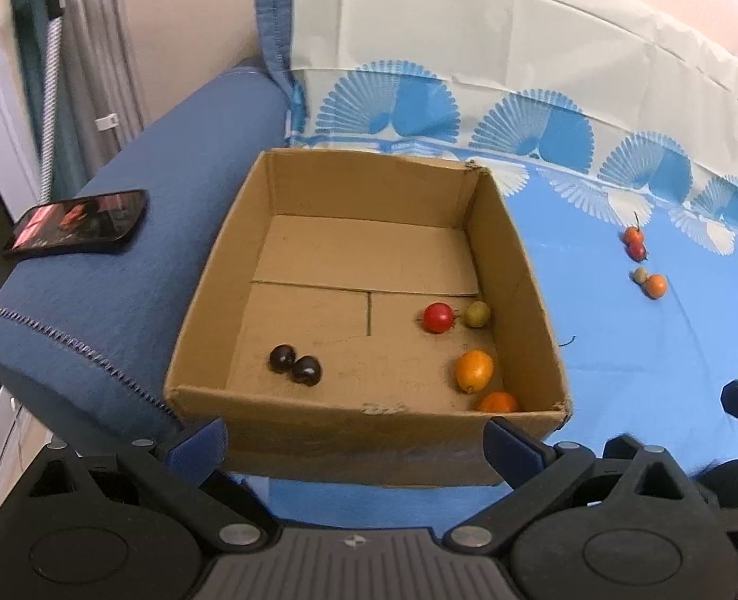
Q1. how far is it the spot at pixel (406, 137) to the spot at pixel (511, 79)
In millimeters, please.
A1. 235 mm

Q2. Of the spot at pixel (229, 493) and the spot at pixel (511, 79), which has the smaller depth?
A2. the spot at pixel (229, 493)

Q3. Estimate the distance between the camera and the spot at pixel (307, 476). In millimeters, please.
A3. 306 mm

Q4. depth from camera for the spot at pixel (284, 18)
In millimeters, please.
A4. 580 mm

